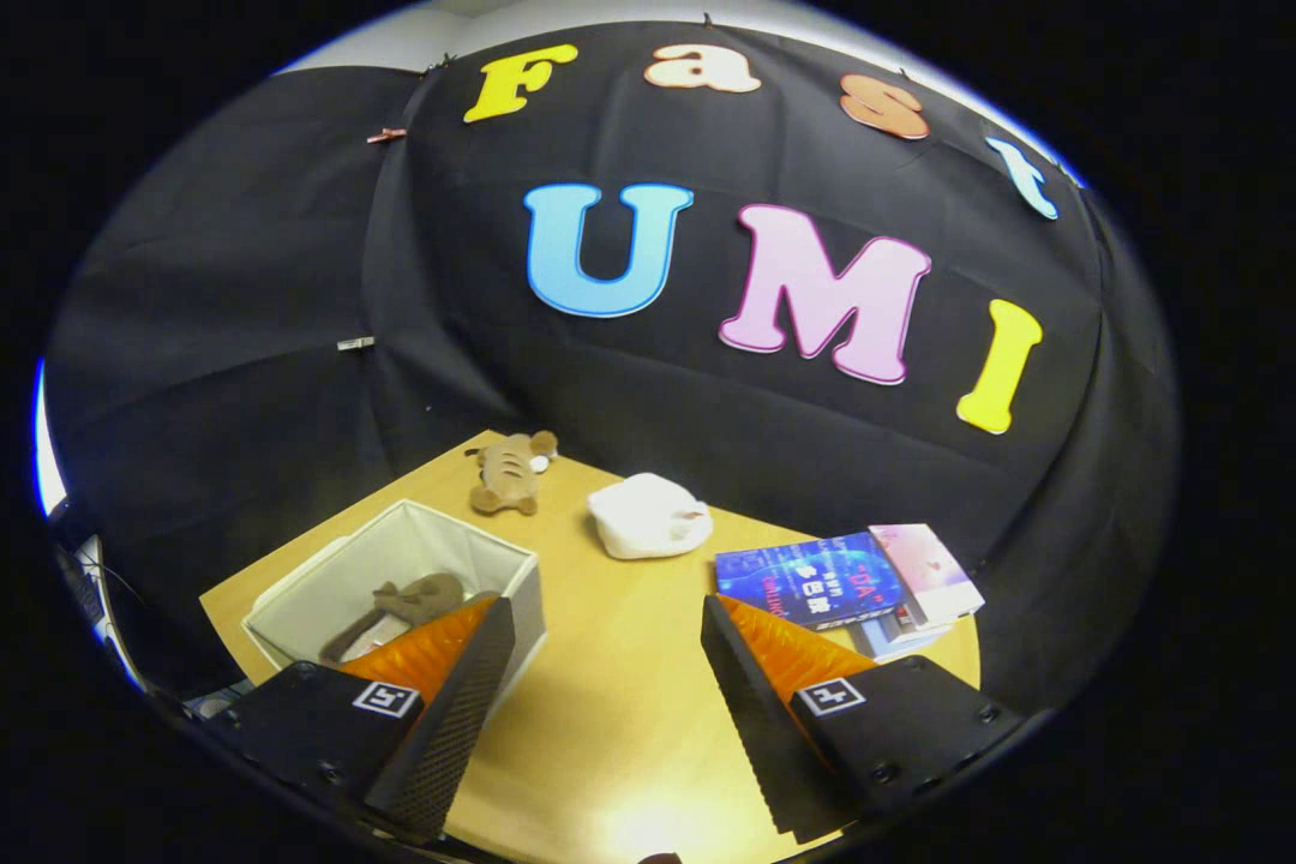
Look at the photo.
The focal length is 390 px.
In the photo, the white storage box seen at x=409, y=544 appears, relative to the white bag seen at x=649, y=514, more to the left.
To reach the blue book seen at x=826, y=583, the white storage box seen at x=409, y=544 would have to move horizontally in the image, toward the right.
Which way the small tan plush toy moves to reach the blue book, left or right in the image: right.
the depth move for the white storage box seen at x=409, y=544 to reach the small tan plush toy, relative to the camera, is farther
